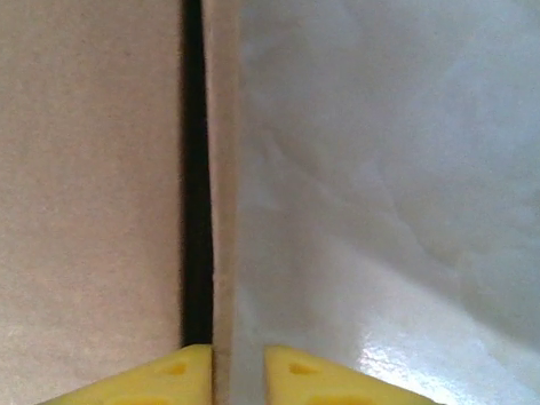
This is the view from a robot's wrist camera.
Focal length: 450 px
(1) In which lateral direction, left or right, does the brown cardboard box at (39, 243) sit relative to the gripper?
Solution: Left.
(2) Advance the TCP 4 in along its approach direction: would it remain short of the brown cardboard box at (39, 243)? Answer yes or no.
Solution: No.
